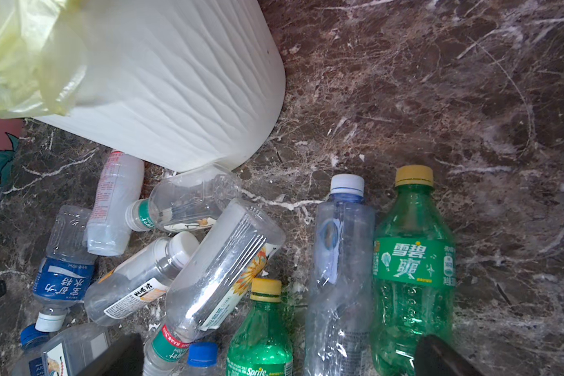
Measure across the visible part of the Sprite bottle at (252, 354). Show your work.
Real span ≈ 5.9 cm
Edge pixels: (227, 353), (292, 356)
Apparent span = √((292 - 227)² + (356 - 353)²) = 65 px
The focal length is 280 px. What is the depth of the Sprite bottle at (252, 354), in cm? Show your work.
Depth = focal length × real span / apparent span = 280 × 5.9 / 65 = 25.4 cm
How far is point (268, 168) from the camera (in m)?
0.348
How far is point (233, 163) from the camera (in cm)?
34.9
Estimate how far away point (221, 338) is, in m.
0.317
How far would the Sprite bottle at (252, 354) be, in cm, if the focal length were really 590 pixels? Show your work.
Depth = focal length × real span / apparent span = 590 × 5.9 / 65 = 53.6 cm
